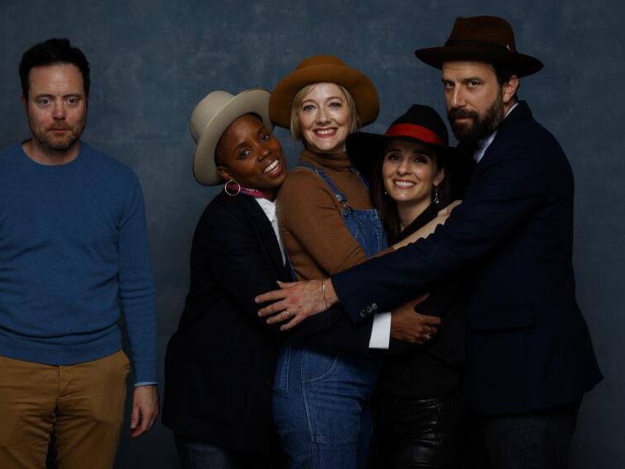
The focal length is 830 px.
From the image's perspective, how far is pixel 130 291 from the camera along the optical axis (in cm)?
305

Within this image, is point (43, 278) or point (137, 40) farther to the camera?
point (137, 40)

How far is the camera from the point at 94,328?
113 inches

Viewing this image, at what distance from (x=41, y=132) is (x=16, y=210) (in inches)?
11.0

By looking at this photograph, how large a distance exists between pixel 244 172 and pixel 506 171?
34.4 inches

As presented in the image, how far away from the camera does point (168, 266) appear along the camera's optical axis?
442 cm

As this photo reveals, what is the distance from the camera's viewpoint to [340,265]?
264 centimetres

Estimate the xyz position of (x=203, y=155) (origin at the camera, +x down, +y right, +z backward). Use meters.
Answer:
(-0.28, -0.38, -2.90)

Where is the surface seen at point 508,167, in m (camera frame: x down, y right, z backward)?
(-0.21, 0.62, -2.63)

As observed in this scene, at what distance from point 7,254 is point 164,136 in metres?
1.64

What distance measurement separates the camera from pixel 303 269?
277cm

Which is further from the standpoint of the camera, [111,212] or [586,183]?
[586,183]

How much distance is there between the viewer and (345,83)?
292 centimetres

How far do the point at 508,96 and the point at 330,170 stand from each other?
25.8 inches

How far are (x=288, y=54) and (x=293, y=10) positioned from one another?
228 millimetres

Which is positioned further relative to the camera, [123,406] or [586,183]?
[586,183]

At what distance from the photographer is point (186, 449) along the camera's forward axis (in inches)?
111

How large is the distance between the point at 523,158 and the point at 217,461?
1408 millimetres

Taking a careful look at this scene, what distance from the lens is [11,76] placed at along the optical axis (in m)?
4.18

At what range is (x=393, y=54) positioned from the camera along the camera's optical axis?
4.35 meters

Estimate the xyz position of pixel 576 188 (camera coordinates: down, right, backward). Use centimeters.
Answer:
(-25, 140, -442)
